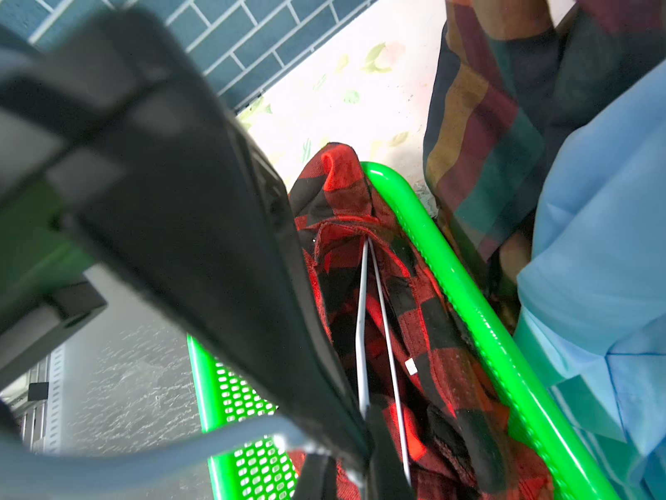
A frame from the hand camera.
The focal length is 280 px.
How far is the point at [486, 238] from the point at [95, 365]?
[1] 63.9 centimetres
[2] 15.8 centimetres
[3] 31.8 centimetres
1
which one closer to camera, the point at [95, 365] or the point at [323, 455]?
[1] the point at [95, 365]
[2] the point at [323, 455]
2
Give me the depth of the point at [373, 85].
[1] 8.9 centimetres
[2] 89.1 centimetres
[3] 19.2 centimetres
[4] 41.3 centimetres
4
the depth at the point at [39, 27]?
[1] 28.2 centimetres
[2] 41.3 centimetres
[3] 19.2 centimetres
2
Camera distance of the point at [519, 178]?
[1] 38.0 centimetres
[2] 21.2 centimetres
2
What is the depth value of the point at [426, 398]?
[1] 18.2 centimetres
[2] 9.9 centimetres
1
Checking: how far is the point at [39, 27] from the point at [373, 85]?
[1] 46.8 centimetres
[2] 21.7 centimetres
[3] 4.7 centimetres
[4] 10.1 centimetres
1
